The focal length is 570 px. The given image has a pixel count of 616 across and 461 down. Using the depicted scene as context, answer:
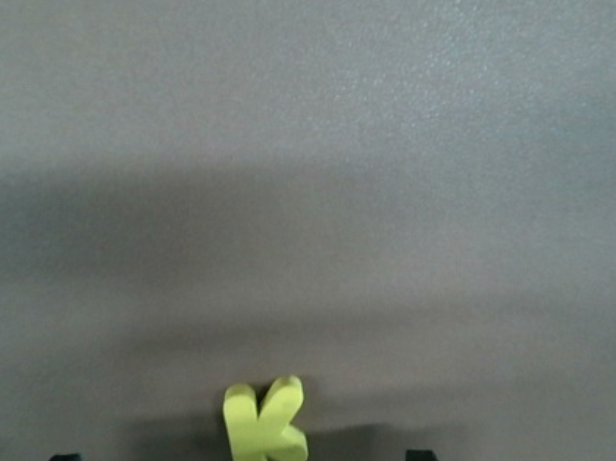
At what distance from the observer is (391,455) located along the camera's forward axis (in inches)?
6.50

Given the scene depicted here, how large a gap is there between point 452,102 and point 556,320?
69 mm

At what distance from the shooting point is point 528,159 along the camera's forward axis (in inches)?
6.09

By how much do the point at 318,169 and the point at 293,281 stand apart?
3.1cm

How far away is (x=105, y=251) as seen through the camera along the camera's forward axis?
0.487 feet

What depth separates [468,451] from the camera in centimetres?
16.7

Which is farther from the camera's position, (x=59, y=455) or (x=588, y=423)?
(x=588, y=423)

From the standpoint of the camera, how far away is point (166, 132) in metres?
0.145

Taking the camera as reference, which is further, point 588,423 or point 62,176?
point 588,423

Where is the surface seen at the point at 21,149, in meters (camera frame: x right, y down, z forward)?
(-0.073, -0.021, 0.143)

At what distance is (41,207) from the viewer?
14.5cm

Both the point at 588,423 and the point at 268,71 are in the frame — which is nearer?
the point at 268,71

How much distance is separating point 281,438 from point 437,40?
0.373 feet

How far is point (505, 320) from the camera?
16.1 cm

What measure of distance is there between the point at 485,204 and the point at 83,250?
0.355 ft

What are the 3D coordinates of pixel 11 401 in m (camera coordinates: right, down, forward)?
(-0.083, 0.048, 0.152)

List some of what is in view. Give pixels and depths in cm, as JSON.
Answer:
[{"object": "table", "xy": [280, 112], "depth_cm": 14.7}]

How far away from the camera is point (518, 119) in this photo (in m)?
0.153
